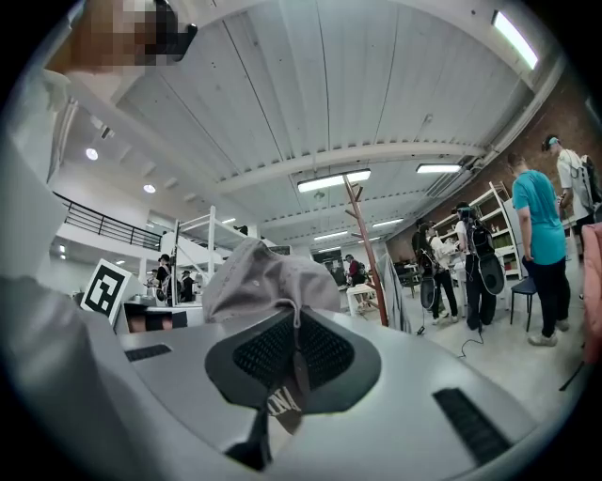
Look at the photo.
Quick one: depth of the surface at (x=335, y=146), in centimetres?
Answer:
191.8 centimetres.
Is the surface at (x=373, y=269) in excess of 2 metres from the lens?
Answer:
no
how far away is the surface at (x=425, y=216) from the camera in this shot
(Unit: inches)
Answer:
Roughly 169.8 inches from the viewpoint.
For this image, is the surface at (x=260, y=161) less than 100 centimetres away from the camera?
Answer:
no
